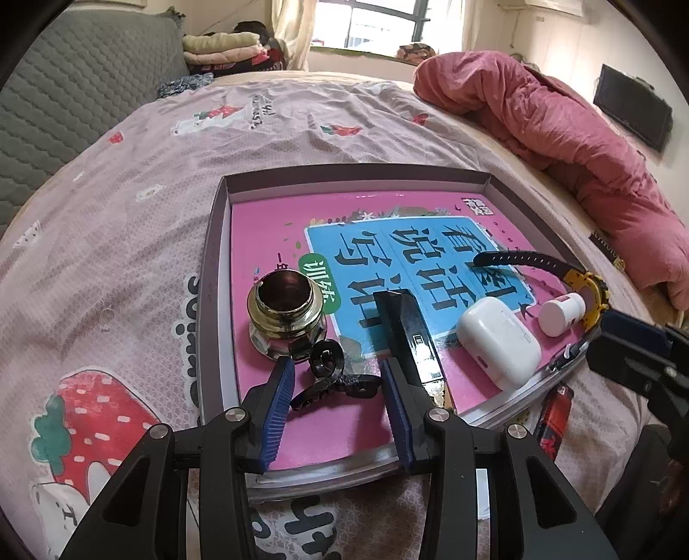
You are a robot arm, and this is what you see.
<question>Which is closest to the camera between the grey cardboard tray @ (x=218, y=259) and the bedsheet @ (x=129, y=216)?</question>
<answer>The grey cardboard tray</answer>
<question>How far away from the viewer does the point at (x=358, y=174) sit (inches)?</question>
<answer>9.2 inches</answer>
<question>In the actual world, the polished brass-coloured metal fitting @ (x=284, y=317) is how far from the grey cardboard tray @ (x=218, y=259) (inches)?</question>
<answer>2.8 inches</answer>
<question>Does the polished brass-coloured metal fitting @ (x=284, y=317) or the glossy pink paper booklet @ (x=267, y=224) sit farther from the camera?</question>
<answer>The glossy pink paper booklet</answer>
<question>The point at (x=547, y=396) and the point at (x=275, y=140): which one is nearer to the camera?</question>
<answer>The point at (x=547, y=396)</answer>
